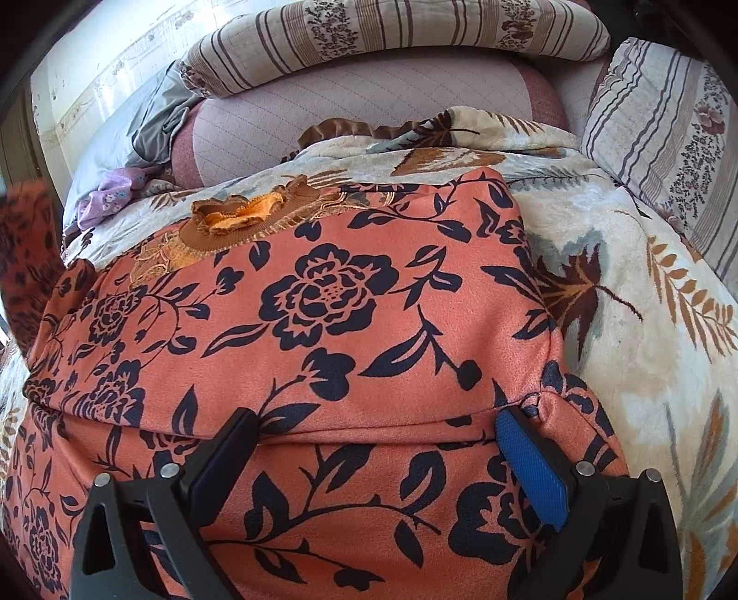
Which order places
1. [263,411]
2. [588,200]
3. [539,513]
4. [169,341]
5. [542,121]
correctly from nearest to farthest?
[539,513]
[263,411]
[169,341]
[588,200]
[542,121]

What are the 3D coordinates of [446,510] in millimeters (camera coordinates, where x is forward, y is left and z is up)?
(77, -24, -61)

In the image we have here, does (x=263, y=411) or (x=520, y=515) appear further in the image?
(x=263, y=411)

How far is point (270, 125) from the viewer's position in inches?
14.40

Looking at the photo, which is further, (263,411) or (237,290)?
(237,290)

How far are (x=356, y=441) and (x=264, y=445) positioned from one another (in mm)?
38

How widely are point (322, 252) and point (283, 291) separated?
0.035 meters

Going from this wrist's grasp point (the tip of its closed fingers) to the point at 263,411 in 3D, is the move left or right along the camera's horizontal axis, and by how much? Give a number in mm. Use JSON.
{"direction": "left", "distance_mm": 46}

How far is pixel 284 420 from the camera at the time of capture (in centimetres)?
10.2

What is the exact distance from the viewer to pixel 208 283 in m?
0.170

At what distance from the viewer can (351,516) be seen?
8.0cm

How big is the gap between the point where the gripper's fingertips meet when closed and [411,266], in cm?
7.0

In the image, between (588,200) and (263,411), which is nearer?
(263,411)

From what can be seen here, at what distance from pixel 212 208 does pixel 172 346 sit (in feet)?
0.610

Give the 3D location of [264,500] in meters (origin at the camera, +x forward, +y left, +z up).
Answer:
(0.085, 0.040, -0.065)

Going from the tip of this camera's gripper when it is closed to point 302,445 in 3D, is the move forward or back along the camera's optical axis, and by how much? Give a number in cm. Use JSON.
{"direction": "back", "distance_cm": 3.0}

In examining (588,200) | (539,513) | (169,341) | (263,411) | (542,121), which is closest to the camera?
(539,513)

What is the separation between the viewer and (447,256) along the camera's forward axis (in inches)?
5.59

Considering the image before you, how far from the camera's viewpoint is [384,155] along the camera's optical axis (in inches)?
12.42

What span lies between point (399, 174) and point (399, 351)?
247 millimetres

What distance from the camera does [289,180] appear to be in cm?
30.6

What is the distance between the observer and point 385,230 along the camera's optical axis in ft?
0.556

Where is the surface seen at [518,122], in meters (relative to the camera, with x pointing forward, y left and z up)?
(0.312, -0.224, 0.315)

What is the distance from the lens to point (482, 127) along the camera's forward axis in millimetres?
309

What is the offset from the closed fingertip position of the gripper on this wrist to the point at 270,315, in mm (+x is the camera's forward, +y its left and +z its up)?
(12, 55, 41)

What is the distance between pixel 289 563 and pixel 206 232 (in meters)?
0.261
